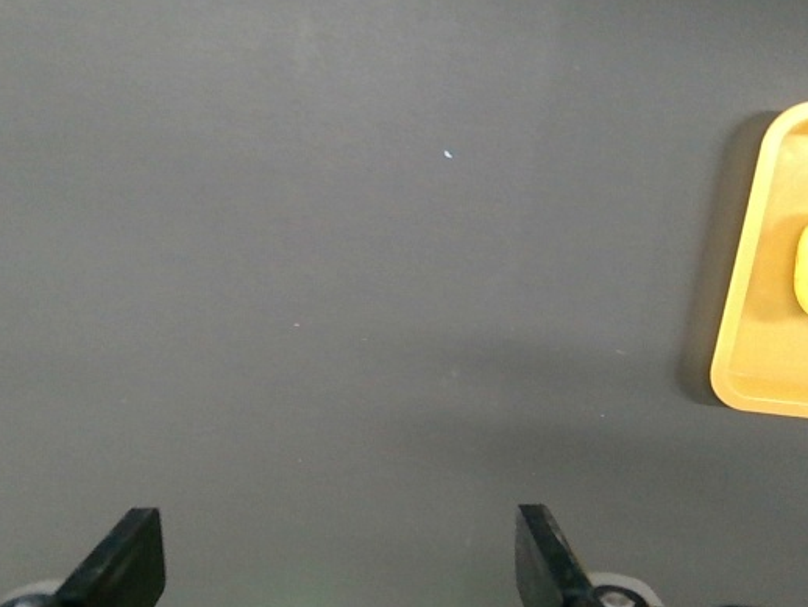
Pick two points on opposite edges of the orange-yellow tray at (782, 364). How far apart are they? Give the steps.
Actual size ≈ 26.3 cm
Edges: (792, 108), (792, 414)
Size in the image = 414 - 108 = 306 px
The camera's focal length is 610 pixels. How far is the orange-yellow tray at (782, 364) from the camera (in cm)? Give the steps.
Depth = focal length · actual size / size in the image = 610 · 26.3 / 306 = 52.4 cm
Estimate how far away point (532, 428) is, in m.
0.595
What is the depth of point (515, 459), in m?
0.605
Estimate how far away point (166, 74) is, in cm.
55.1
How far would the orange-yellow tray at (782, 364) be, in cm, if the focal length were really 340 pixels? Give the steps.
Depth = focal length · actual size / size in the image = 340 · 26.3 / 306 = 29.2 cm
